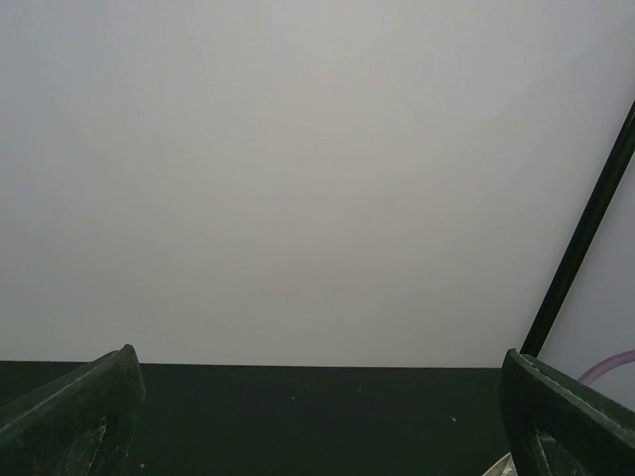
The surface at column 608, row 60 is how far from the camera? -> ~73.5 cm
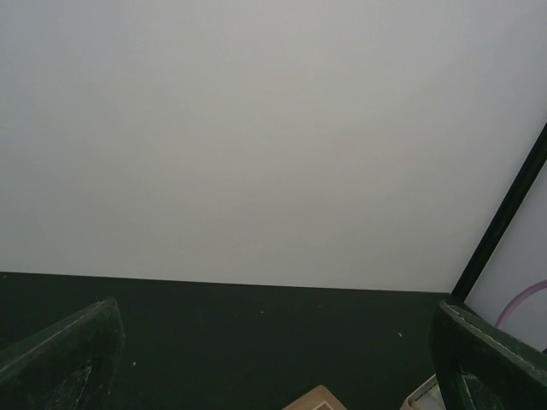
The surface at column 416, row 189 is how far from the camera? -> ~77.2 cm
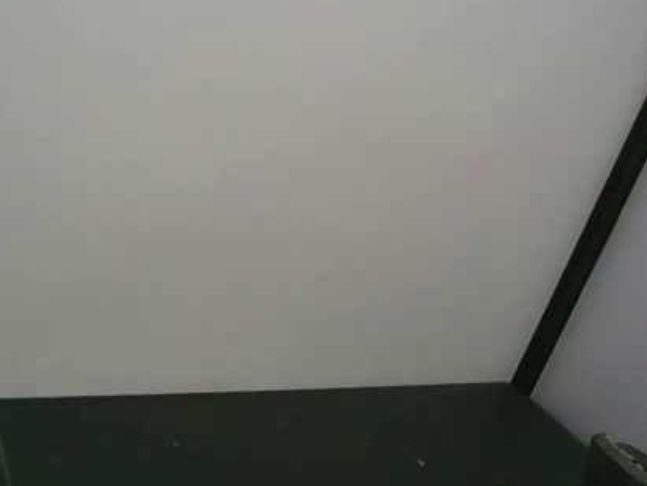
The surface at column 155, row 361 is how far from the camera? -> ~73.1 cm
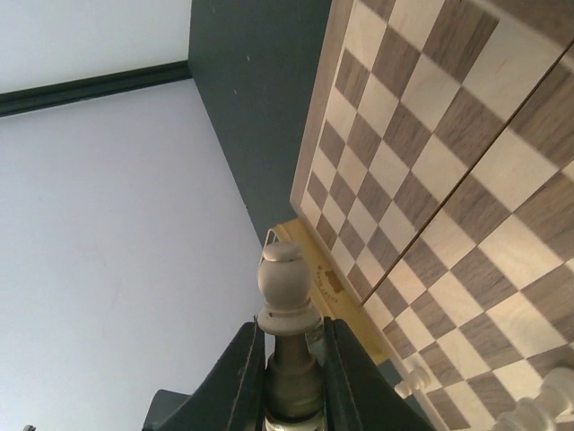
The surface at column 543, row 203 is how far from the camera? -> ~15.2 cm
